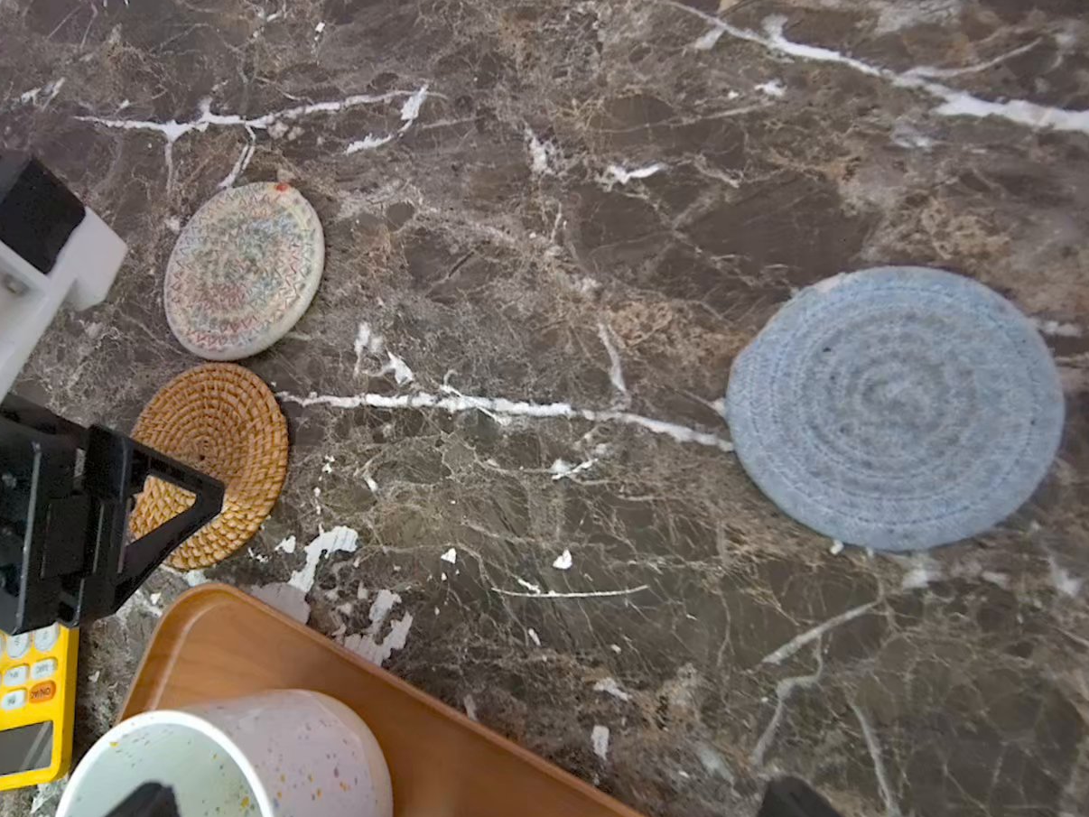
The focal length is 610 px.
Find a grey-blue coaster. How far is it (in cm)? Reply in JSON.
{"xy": [895, 405], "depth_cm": 23.0}
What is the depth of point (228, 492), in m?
0.321
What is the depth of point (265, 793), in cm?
18.0
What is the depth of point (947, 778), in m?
0.207
